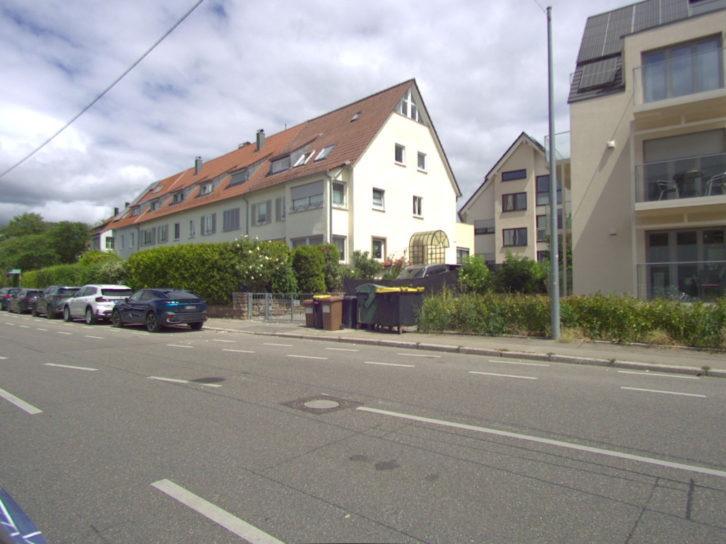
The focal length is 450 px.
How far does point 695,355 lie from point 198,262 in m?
17.9

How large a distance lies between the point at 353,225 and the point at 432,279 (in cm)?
660

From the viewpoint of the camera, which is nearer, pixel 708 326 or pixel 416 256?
pixel 708 326

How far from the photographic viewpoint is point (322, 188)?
24.3m

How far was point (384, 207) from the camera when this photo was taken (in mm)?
26584

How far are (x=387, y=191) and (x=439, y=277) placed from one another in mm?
8268

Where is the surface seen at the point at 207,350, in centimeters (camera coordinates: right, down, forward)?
(-390, 191, 1129)

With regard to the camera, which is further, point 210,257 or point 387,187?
point 387,187

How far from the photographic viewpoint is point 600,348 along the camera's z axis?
10.2 m

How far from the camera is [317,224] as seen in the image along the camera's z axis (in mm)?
24419

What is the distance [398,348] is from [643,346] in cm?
550

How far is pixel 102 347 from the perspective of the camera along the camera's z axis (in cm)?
1150

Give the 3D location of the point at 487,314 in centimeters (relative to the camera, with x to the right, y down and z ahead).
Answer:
(334, 111, 1229)

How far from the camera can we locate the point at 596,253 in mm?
14846

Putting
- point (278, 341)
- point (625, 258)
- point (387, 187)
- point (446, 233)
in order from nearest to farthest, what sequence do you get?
point (278, 341) → point (625, 258) → point (387, 187) → point (446, 233)

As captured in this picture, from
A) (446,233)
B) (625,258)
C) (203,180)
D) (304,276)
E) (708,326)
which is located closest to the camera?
(708,326)

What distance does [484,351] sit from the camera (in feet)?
33.1

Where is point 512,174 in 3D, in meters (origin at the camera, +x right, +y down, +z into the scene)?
(11.91, -7.55, 36.23)

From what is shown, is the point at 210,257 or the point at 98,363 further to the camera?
the point at 210,257

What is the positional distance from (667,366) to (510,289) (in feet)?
52.2

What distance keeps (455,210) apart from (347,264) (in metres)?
11.2

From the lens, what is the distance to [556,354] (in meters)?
9.57

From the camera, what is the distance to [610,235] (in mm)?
14618
